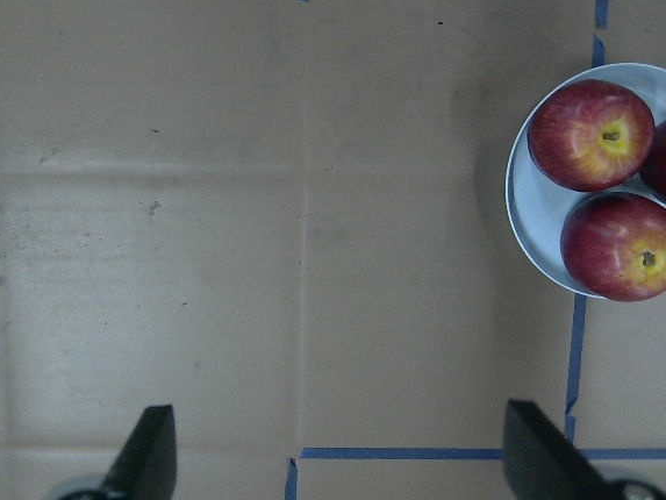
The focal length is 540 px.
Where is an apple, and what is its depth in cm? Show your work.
Position in the image: (592, 130)
Edges: (538, 109), (643, 161)
Span in pixels = sqrt((643 - 538)**2 + (161 - 109)**2) = 117 px
True span ~ 7.7 cm
Depth = focal length * true span / span in pixels = 540 * 7.7 / 117 = 35.5 cm
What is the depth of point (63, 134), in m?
0.428
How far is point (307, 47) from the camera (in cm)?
42.3
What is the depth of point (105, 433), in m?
0.455
